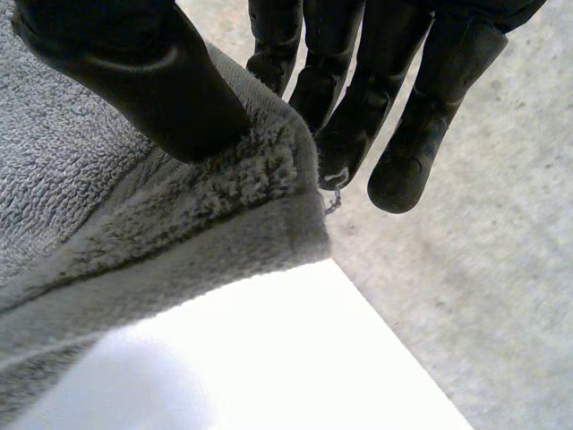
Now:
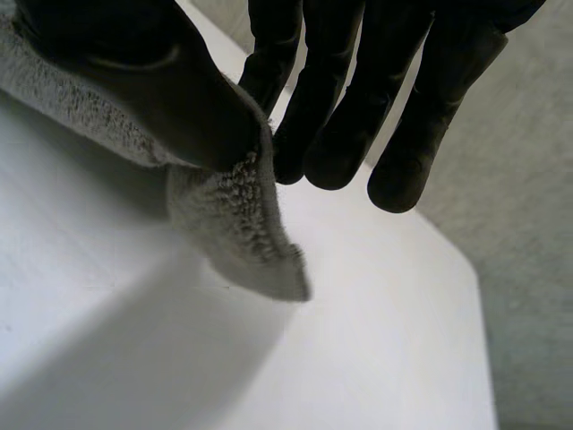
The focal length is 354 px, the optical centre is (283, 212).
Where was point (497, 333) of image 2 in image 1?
out of view
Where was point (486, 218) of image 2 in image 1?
[504, 403]
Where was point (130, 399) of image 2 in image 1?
out of view
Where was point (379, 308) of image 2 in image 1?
out of view
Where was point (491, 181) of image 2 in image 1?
[509, 365]
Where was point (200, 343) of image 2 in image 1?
out of view
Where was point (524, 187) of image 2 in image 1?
[546, 381]
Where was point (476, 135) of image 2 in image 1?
[494, 315]
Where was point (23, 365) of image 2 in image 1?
out of view
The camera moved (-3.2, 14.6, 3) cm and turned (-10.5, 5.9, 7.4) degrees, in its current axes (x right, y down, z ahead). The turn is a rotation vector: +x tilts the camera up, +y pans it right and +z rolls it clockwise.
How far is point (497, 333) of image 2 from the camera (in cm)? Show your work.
Match in image 1: out of view, so can't triangulate
Estimated depth ≈ 69.1 cm
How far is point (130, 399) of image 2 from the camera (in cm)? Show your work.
Match in image 1: out of view, so can't triangulate
Estimated depth ≈ 17.9 cm
